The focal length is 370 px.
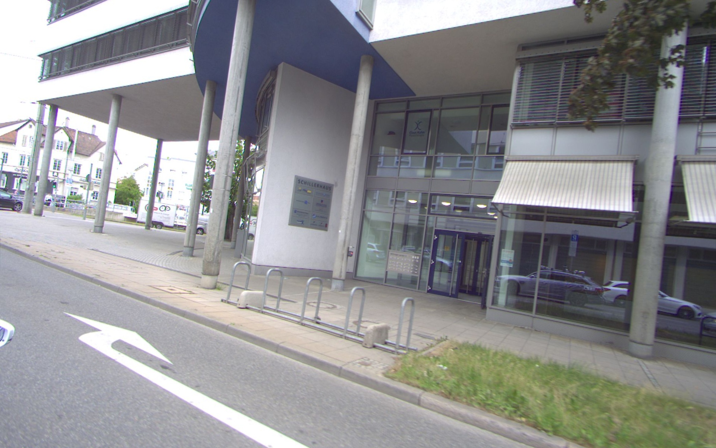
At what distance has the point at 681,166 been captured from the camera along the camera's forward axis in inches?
309

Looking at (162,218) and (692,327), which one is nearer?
(692,327)

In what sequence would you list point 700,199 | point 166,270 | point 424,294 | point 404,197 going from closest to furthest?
point 700,199 < point 166,270 < point 424,294 < point 404,197

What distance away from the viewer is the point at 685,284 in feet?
37.5

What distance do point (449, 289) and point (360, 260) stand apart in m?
3.89

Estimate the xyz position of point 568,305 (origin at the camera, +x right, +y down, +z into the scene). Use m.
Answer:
(7.23, 2.38, 12.72)

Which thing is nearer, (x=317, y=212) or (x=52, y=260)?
(x=52, y=260)

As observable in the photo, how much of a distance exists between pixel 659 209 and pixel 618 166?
4.12 ft

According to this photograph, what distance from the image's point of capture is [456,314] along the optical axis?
9715mm

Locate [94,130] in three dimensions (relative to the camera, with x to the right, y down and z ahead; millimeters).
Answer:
(-49211, -18513, 68185)

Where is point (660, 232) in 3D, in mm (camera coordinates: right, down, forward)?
(6036, -32, 7392)

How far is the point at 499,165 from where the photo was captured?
1236cm

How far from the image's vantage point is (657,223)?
740 cm

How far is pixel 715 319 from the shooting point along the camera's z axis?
11071 mm

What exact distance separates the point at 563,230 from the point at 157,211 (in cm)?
3469

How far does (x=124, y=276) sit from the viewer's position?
8.35 metres

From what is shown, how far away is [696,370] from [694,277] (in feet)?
19.4

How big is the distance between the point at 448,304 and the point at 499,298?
173 centimetres

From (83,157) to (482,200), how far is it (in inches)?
2852

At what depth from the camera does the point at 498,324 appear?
30.0ft

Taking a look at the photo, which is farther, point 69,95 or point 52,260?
point 69,95

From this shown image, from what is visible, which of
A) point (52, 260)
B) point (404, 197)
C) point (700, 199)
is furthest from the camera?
point (404, 197)

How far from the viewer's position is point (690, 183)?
288 inches
